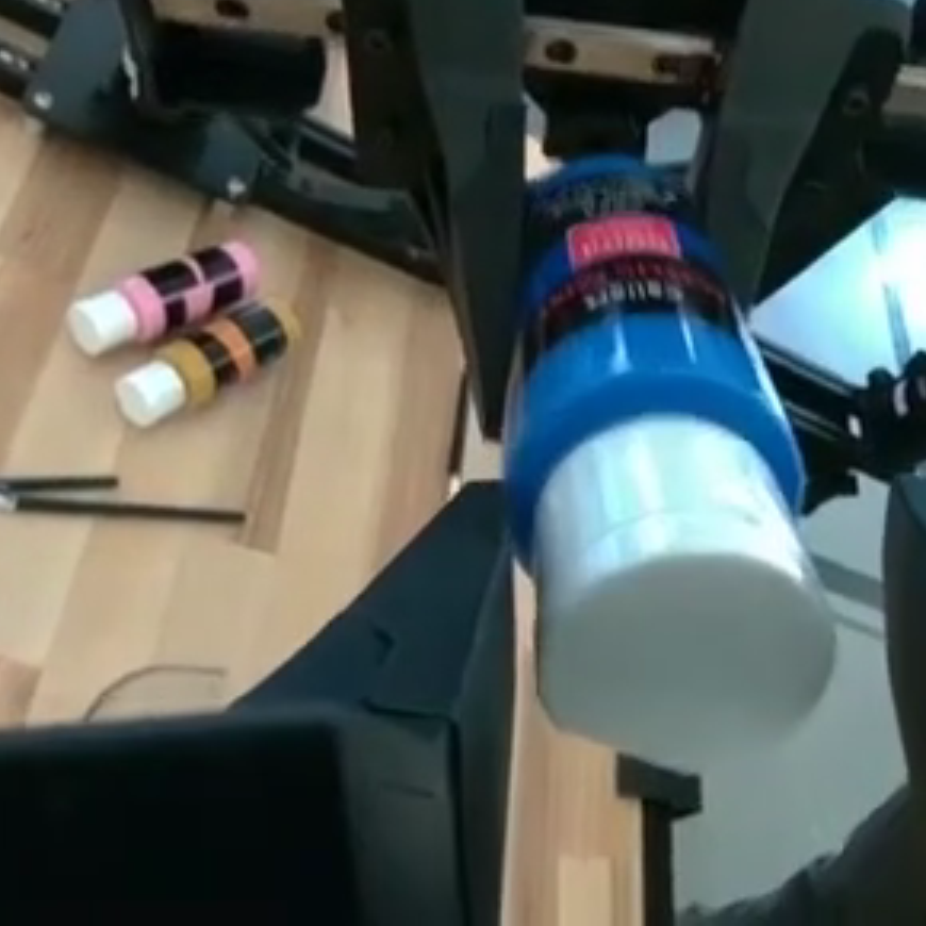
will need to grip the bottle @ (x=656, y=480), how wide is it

Close to 0.028 meters.

